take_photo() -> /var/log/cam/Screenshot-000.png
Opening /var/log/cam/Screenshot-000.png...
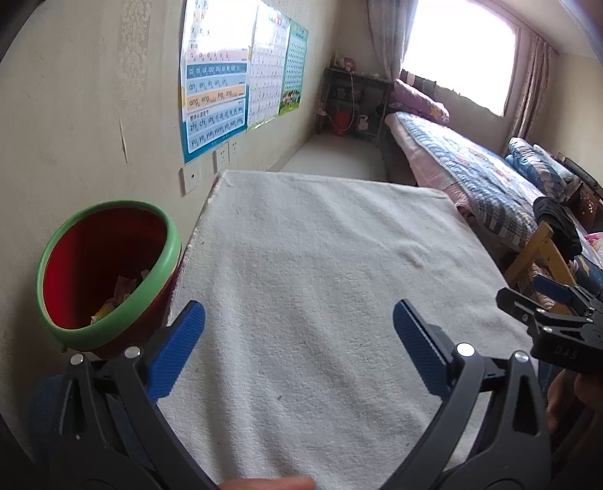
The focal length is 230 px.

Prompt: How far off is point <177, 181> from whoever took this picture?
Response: 58.5 centimetres.

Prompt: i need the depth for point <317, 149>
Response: 188.6 centimetres.

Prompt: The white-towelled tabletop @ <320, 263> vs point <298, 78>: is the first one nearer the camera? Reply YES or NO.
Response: YES.

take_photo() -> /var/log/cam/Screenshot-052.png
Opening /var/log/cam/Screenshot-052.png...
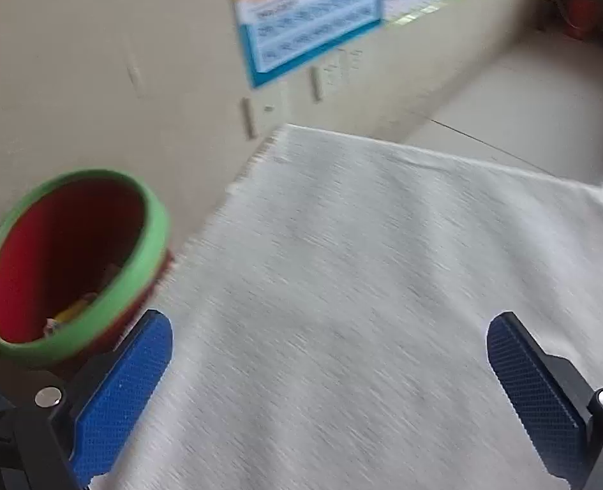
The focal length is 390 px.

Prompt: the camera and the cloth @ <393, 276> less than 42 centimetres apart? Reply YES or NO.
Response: YES.

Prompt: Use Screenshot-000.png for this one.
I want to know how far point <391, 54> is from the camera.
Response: 176.8 centimetres.

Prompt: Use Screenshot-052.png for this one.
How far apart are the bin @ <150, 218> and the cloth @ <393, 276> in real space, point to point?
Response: 22.7 centimetres.

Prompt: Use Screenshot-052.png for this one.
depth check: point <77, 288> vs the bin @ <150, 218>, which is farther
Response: Point <77, 288>.

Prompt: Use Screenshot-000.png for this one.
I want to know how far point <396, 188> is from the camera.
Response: 48.6 centimetres.

